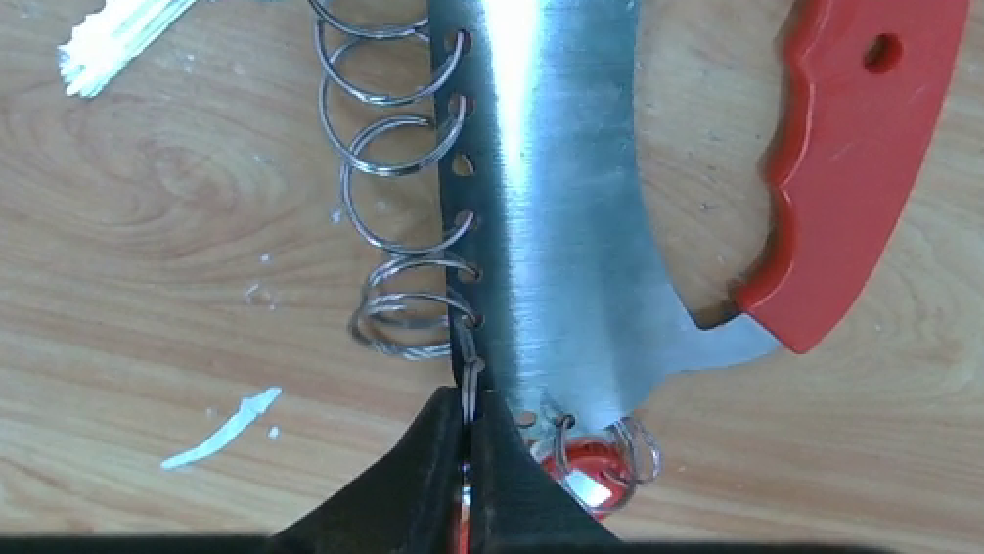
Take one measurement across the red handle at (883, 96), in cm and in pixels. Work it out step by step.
Real size ≈ 2.8 cm
Edge pixels: (789, 78), (940, 108)
Size in the image = √((940 - 789)² + (108 - 78)²) = 154 px
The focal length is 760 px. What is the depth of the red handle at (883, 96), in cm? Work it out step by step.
Depth = focal length × real size / size in the image = 760 × 2.8 / 154 = 13.8 cm
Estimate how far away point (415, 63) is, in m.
0.13
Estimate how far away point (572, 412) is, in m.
0.16
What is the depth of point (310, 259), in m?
0.14
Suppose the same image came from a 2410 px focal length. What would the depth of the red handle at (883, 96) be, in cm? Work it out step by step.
Depth = focal length × real size / size in the image = 2410 × 2.8 / 154 = 43.8 cm
